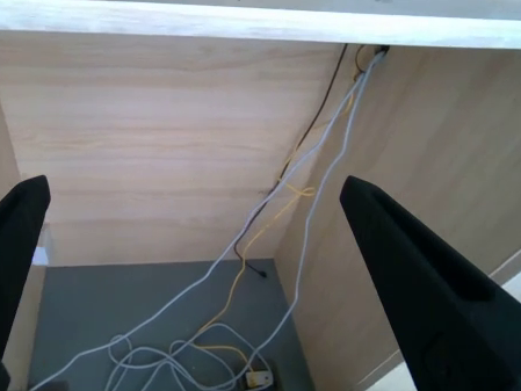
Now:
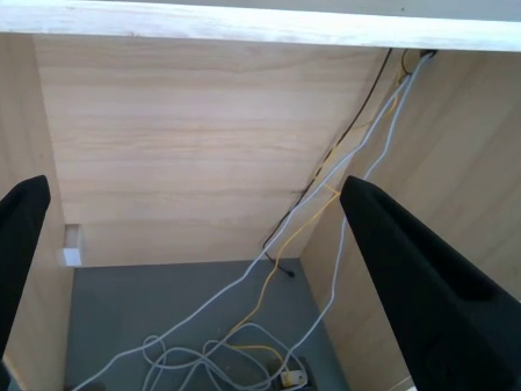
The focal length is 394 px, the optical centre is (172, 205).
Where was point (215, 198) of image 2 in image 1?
[181, 198]
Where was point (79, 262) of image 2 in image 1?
[46, 261]
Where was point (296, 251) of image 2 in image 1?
[269, 251]
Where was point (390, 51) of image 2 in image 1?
[345, 49]
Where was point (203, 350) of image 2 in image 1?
[169, 350]
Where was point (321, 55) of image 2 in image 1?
[276, 54]
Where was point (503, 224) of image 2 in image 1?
[444, 223]
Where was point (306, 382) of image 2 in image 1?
[272, 382]
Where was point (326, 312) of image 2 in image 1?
[291, 312]
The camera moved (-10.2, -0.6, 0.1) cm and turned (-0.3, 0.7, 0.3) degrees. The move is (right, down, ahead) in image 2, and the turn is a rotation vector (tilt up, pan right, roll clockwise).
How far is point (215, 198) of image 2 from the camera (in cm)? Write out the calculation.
Match in image 1: (181, 198)
Lens distortion: small
Without the rotation = (181, 198) rotated by (0.3, -0.7, -0.3) degrees = (176, 196)
Parallax in x = 176 - 215 = -39 px
Pixels from centre = 176 - 172 = 4 px
Depth = (focal length × move right - pixels from centre × move ahead) / parallax = (394 × (-10.2) - 4 × 0.1) / (-39) = (-4018.8 - 0.4) / (-39) = -4019.2 / (-39) = 103.1 cm
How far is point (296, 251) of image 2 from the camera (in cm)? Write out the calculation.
Match in image 1: (269, 251)
Lens distortion: small
Without the rotation = (269, 251) rotated by (0.3, -0.7, -0.3) degrees = (264, 248)
Parallax in x = 264 - 296 = -32 px
Pixels from centre = 264 - 172 = 92 px
Depth = (focal length × move right - pixels from centre × move ahead) / parallax = (394 × (-10.2) - 92 × 0.1) / (-32) = (-4018.8 - 9.2) / (-32) = -4028 / (-32) = 125.9 cm
